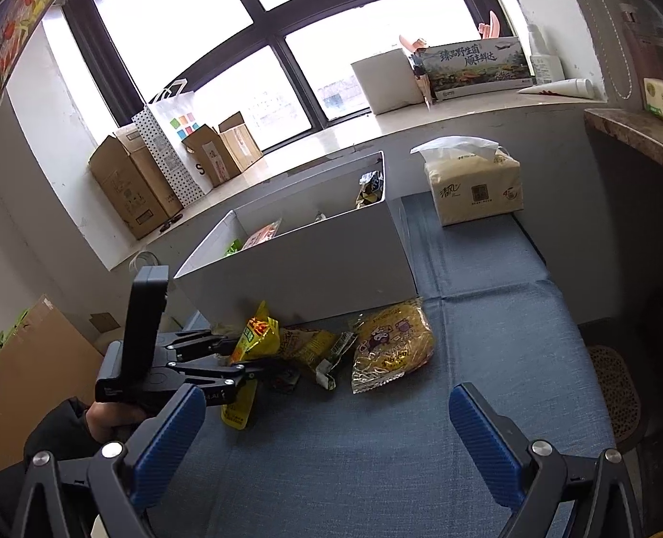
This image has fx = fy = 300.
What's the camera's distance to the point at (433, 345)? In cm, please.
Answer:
25.1cm
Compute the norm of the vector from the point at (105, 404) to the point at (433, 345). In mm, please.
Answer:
296mm
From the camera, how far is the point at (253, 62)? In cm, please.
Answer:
88.9cm
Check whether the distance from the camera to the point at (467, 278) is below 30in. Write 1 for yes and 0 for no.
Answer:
1
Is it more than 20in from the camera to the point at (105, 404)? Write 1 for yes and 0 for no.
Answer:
0
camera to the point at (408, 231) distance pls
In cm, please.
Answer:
42.9cm
